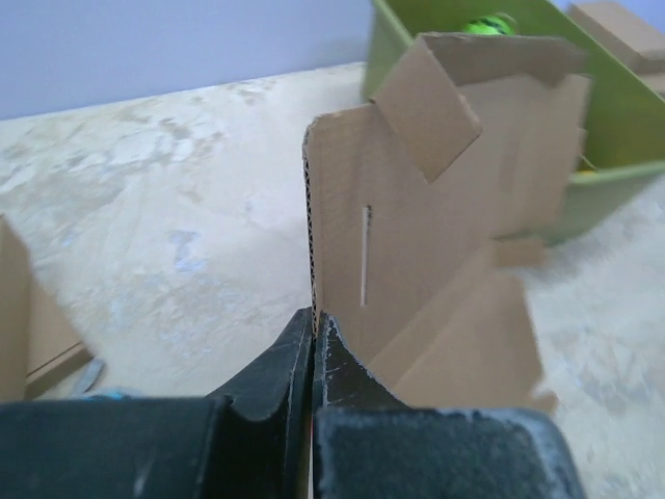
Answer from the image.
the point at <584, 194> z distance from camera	37.5 cm
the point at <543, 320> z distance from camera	46.1 cm
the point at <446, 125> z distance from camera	13.0 cm
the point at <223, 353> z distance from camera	37.5 cm
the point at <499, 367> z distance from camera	33.1 cm
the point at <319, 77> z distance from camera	64.6 cm
